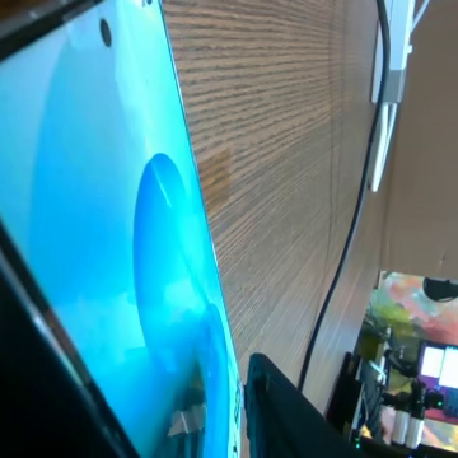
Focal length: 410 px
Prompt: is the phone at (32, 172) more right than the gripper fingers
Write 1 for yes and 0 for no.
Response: 0

